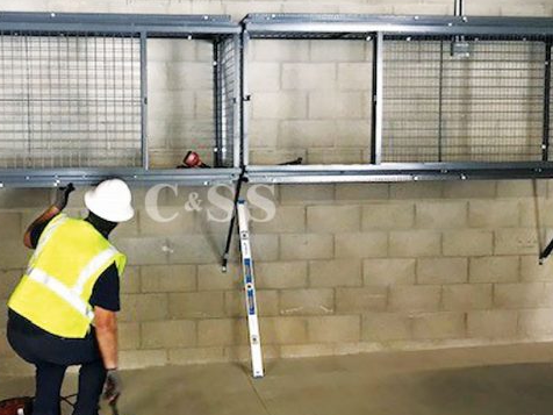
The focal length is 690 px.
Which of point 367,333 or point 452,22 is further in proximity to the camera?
point 367,333

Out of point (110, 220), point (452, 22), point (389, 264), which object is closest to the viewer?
point (110, 220)

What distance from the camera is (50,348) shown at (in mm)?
3064

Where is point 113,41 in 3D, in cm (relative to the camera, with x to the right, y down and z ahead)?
(-94, -96, 392)

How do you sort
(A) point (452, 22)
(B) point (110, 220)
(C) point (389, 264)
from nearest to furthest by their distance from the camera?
(B) point (110, 220)
(A) point (452, 22)
(C) point (389, 264)

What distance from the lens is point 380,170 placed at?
12.2 feet

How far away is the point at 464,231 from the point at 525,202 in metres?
0.46

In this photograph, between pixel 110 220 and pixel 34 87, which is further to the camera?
pixel 34 87

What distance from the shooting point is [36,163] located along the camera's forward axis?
3.90 meters

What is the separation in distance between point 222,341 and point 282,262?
619mm

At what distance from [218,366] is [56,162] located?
1577 millimetres

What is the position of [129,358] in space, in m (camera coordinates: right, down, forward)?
(-0.90, 0.92, 4.15)

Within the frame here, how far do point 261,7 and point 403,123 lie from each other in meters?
1.14

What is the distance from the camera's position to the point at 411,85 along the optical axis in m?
4.42

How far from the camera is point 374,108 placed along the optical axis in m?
3.68

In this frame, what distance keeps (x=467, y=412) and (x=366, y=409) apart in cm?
51

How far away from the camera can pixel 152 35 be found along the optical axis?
3.84 metres

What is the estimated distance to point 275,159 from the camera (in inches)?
168

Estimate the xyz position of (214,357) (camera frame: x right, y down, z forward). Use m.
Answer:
(-0.39, 0.93, 4.27)

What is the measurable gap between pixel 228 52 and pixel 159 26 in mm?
579

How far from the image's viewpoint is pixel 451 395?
3878 mm

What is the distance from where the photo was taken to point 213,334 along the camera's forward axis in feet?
14.0

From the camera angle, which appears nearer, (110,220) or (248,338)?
(110,220)
